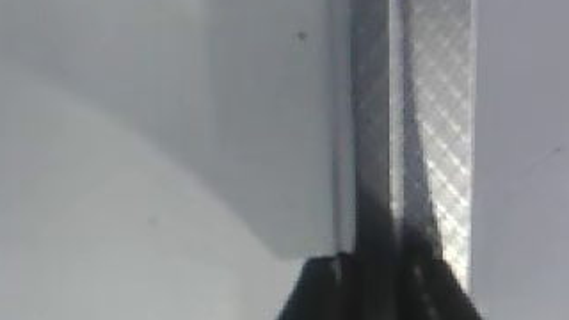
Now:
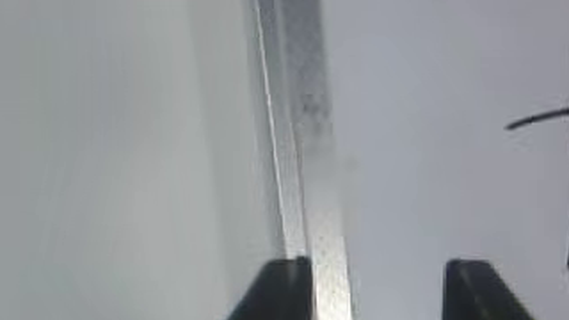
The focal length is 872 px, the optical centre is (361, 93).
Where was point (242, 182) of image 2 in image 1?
out of view
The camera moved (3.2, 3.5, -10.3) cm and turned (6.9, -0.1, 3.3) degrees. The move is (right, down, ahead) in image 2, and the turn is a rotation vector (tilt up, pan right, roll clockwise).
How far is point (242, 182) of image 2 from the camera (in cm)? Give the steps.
Match in image 1: out of view, so can't triangulate
Depth ≈ 25.8 cm
